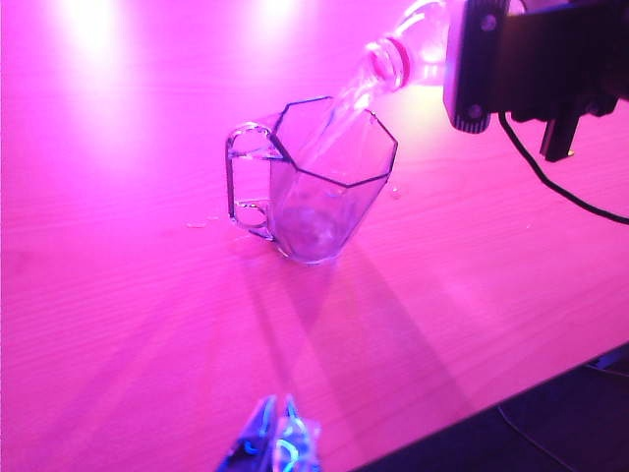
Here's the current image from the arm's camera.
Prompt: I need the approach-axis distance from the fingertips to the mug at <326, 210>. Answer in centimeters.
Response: 19.6 cm

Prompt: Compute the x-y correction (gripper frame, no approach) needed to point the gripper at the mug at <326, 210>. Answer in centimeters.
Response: right by 1.0 cm, then down by 4.5 cm

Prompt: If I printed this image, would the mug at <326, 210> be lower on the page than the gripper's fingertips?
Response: no

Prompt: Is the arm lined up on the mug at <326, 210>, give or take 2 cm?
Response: no

